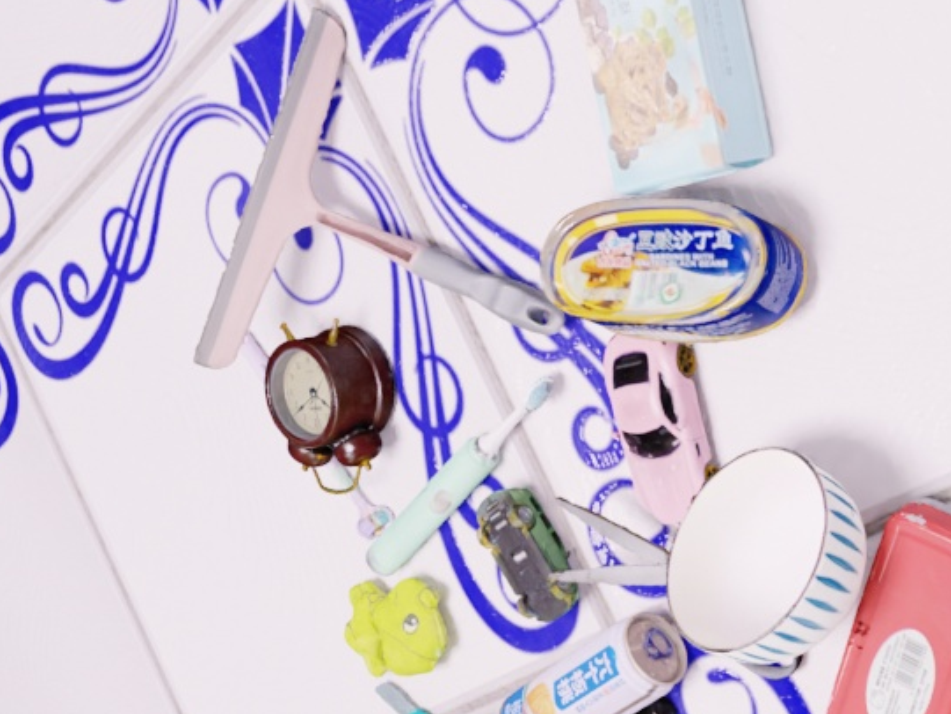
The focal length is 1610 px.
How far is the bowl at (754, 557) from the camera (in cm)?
87.2
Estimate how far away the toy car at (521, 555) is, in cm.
104.2
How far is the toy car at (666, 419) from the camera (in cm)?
94.9
